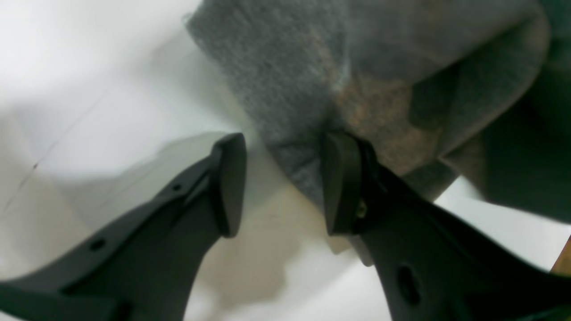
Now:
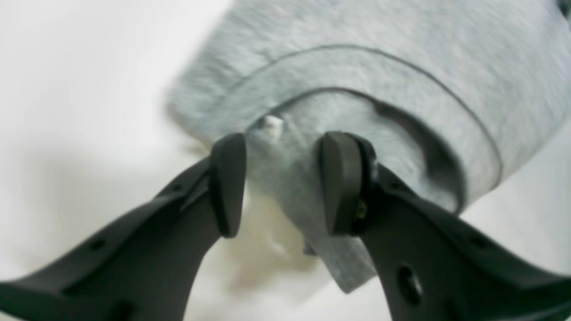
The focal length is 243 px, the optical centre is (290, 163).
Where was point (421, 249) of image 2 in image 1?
on the gripper
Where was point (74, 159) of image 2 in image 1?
out of view
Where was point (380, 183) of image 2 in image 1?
on the gripper
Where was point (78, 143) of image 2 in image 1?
out of view
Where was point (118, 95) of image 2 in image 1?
out of view
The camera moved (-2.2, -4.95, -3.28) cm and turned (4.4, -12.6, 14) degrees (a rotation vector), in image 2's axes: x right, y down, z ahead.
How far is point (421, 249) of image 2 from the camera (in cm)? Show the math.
In image 1: it moves with the camera, so can't triangulate
Estimated depth ≈ 6.4 cm
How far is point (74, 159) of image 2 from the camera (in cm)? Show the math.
In image 1: out of view, so can't triangulate
Estimated depth ≈ 13.1 cm
